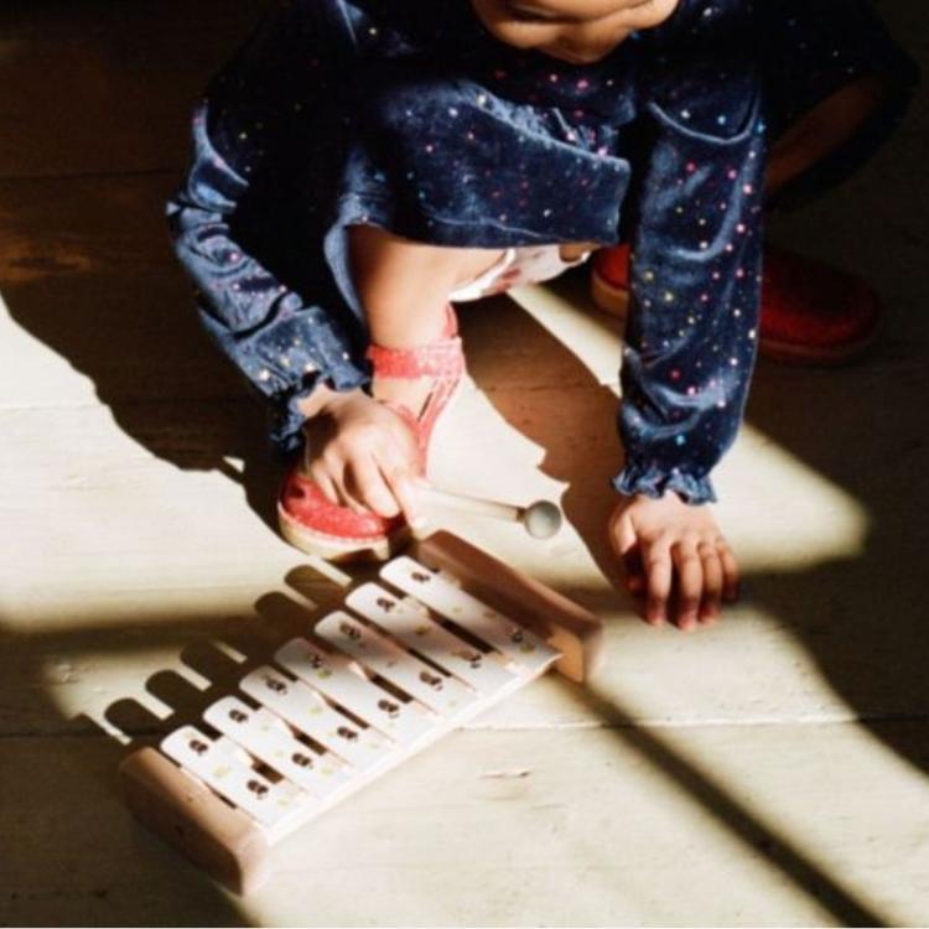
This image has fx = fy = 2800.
[request] What would you say the width of the xylophone end block near (522, 600) is?
[reply] 0.02 m
[request] What would you say the width of the red glitter shoe near (789, 305) is?
[reply] 0.07 m
[request] Looking at this picture, how long is the ruffled cuff near (663, 483)?
[reply] 0.06 m
